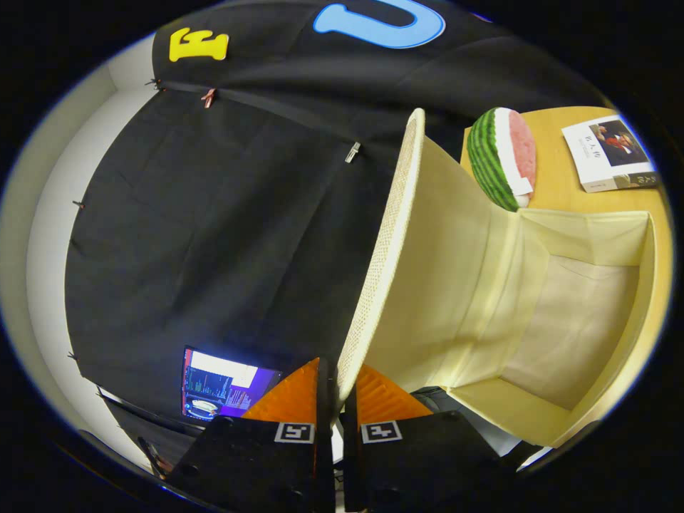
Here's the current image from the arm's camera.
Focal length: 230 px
By my estimate, the watermelon-slice prop near <503, 158> is 331 mm from the camera.
The camera sees the point at <322, 285> at a depth of 926 mm.
A string stretched from the lit monitor near <224, 390> to the watermelon-slice prop near <503, 158> would measure 1095 mm.
